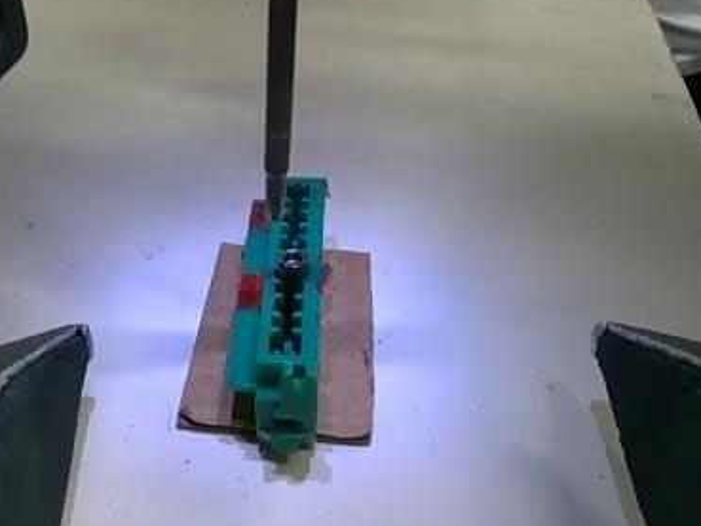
**What is the Euclidean distance between point (x=2, y=439) and point (x=287, y=225)?
Options: 2.0 cm | 5.4 cm | 3.3 cm | 8.9 cm**
5.4 cm

**depth of point (x=287, y=225)
Options: 11.2 cm | 2.4 cm | 4.1 cm | 6.7 cm**
11.2 cm

**I'd like the distance from the camera to point (x=204, y=361).
Options: 10.9 cm | 5.5 cm**
10.9 cm

**How far from the camera would you say point (x=164, y=149) is?
Options: 15.1 cm | 30.8 cm**
15.1 cm

**Need depth of point (x=122, y=175) from the camera.
Options: 14.3 cm | 6.6 cm | 9.7 cm | 4.5 cm**
14.3 cm

